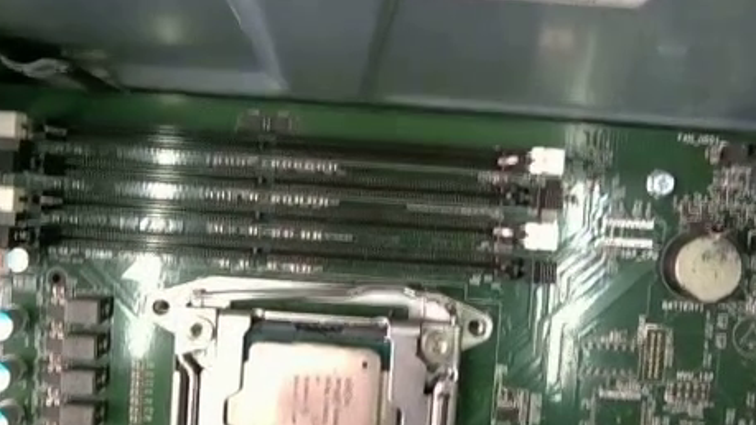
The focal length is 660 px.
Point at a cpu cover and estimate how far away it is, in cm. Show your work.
Position in the image: (206, 379)
Opposite edges: (173, 397), (454, 412)
Span in pixels = sqrt((454 - 173)^2 + (412 - 397)^2) = 281 px
Real span ≈ 8.2 cm
Depth = focal length * real span / span in pixels = 660 * 8.2 / 281 = 19.3 cm
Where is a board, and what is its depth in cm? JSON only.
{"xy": [641, 386], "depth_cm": 19.7}
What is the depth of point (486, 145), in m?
0.192
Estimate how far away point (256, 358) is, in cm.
18.8
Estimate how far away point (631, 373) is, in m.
0.197
